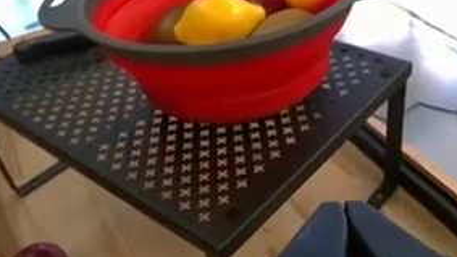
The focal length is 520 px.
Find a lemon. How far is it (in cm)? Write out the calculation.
Position in the image: (220, 18)
Endpoints: (180, 18), (264, 18)
Span in the image = 264 − 180 = 84 px
Actual span ≈ 5.8 cm
Depth = focal length × actual span / span in the image = 520 × 5.8 / 84 = 35.9 cm
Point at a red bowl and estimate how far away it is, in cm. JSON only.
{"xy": [223, 83], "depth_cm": 30.8}
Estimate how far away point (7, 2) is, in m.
3.14
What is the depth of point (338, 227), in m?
0.09
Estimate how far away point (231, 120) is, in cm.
34.3
